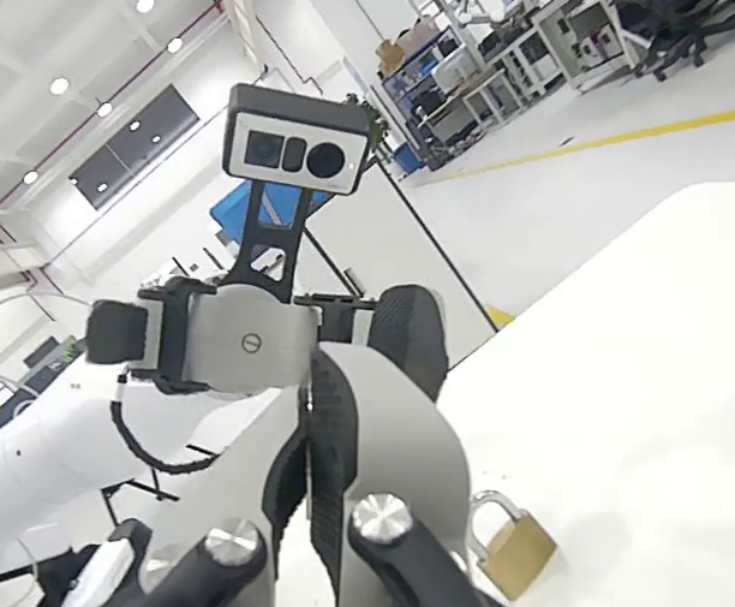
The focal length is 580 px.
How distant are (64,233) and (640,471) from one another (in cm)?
597.1

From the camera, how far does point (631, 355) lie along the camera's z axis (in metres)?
0.465

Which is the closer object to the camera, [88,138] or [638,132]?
[638,132]

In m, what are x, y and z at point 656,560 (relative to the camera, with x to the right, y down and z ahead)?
(0.147, 0.129, 0.293)

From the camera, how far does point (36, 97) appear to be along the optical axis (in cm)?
507.9

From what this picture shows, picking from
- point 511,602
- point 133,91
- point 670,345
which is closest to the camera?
point 511,602

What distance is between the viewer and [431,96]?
19.178 ft

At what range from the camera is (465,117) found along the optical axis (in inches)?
236.09

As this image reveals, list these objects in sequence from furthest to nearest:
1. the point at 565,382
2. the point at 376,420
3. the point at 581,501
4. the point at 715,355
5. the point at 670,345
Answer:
the point at 565,382 → the point at 670,345 → the point at 715,355 → the point at 581,501 → the point at 376,420

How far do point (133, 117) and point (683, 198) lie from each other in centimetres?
589.5

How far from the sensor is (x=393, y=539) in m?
0.082

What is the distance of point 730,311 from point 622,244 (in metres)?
0.214

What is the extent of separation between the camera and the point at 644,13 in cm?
418.0

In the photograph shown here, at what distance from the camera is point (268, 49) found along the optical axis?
20.206 feet

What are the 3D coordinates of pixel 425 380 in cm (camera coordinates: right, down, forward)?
(2.1, 2.7, 20.5)

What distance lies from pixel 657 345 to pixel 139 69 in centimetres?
624.9

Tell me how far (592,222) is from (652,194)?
10.11 inches

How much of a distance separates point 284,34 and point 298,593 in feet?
21.012

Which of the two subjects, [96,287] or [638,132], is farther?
[96,287]

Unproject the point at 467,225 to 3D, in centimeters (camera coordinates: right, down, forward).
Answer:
(69.7, -53.1, 419.0)

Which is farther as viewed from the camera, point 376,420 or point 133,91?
point 133,91

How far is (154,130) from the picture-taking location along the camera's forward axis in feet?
18.613

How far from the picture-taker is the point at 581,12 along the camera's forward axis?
4.763 meters
